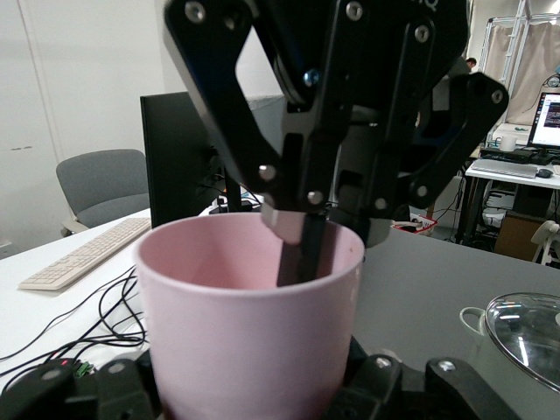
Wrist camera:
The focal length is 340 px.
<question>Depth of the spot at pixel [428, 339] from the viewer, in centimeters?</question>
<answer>around 68.4 centimeters</answer>
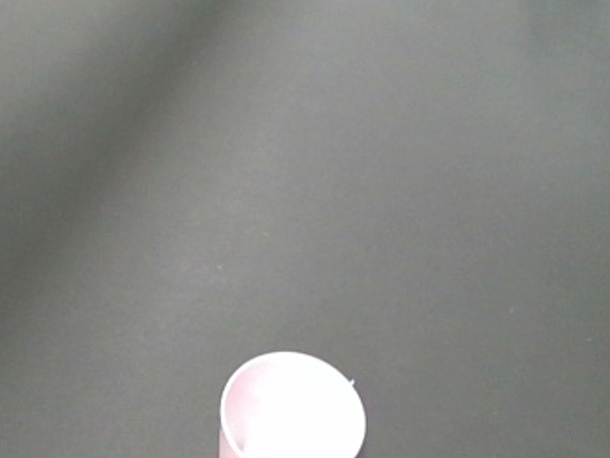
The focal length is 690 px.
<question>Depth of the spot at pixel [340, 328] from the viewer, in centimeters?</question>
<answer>around 49.2 centimeters</answer>
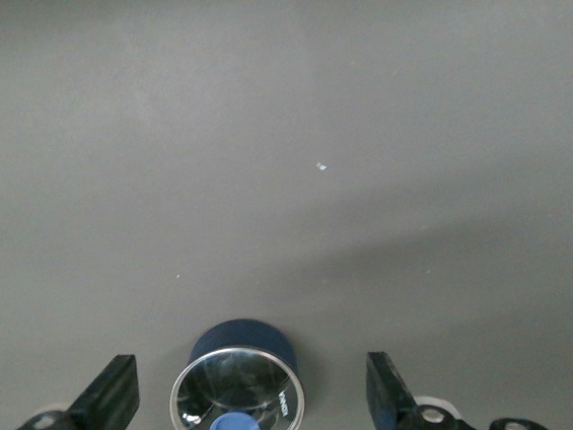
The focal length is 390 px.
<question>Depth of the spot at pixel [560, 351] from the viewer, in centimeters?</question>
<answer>around 58.4 centimeters</answer>
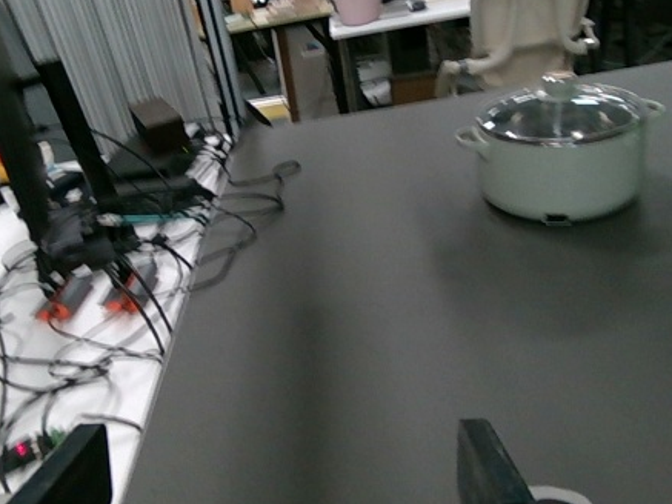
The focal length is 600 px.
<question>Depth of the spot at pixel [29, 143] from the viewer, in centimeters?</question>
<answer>around 88.6 centimeters</answer>
